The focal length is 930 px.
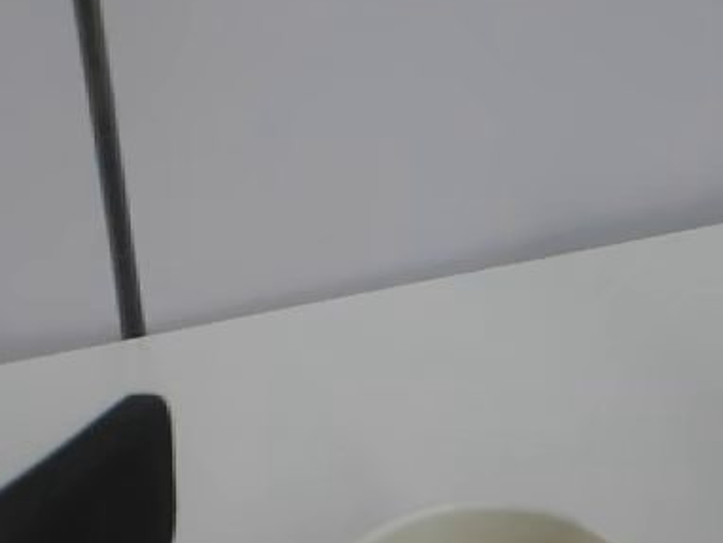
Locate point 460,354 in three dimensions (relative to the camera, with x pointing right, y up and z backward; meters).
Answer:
(0.038, -0.032, -0.355)

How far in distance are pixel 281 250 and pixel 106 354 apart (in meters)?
0.075

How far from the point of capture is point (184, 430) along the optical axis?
1.059 ft

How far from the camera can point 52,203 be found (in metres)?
0.339

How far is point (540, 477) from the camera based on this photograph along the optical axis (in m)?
0.301

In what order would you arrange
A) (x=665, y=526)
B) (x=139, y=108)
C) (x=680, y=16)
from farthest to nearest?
1. (x=680, y=16)
2. (x=139, y=108)
3. (x=665, y=526)

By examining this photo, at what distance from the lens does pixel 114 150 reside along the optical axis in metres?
0.335

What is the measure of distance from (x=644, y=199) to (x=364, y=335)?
161 millimetres

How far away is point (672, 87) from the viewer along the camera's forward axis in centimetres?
40.3

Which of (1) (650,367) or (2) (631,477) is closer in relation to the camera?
(2) (631,477)

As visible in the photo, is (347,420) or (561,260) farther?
(561,260)

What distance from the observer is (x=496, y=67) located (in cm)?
36.7

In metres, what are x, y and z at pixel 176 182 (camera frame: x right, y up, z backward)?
(-0.067, 0.033, -0.348)

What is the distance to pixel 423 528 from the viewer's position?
0.179m

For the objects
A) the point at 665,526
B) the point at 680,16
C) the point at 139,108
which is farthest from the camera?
the point at 680,16

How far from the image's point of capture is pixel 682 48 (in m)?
0.393

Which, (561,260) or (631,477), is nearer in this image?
(631,477)

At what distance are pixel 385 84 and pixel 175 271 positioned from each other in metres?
0.108

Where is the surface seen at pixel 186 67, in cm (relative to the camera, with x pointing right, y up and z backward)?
(-6.0, 7.1, -32.6)

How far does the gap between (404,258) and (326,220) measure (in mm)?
43

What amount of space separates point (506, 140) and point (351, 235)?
0.252 feet

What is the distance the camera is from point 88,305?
364 millimetres

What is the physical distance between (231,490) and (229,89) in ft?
0.450
